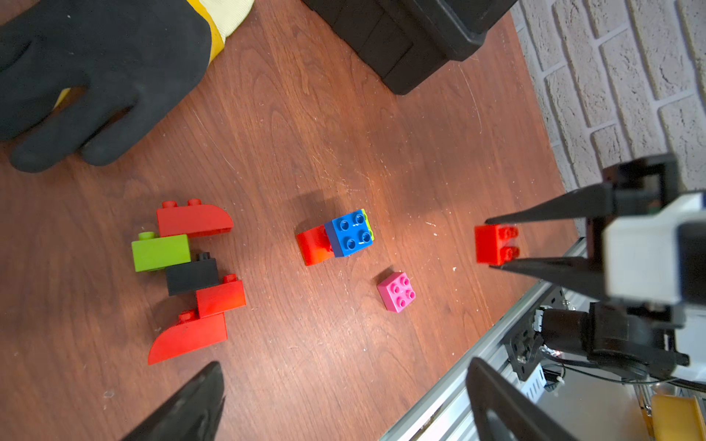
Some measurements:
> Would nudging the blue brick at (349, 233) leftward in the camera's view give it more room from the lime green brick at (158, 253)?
No.
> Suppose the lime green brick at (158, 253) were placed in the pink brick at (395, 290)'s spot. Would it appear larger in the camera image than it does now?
No.
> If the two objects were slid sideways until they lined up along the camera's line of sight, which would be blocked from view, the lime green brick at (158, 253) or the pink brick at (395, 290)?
The pink brick.
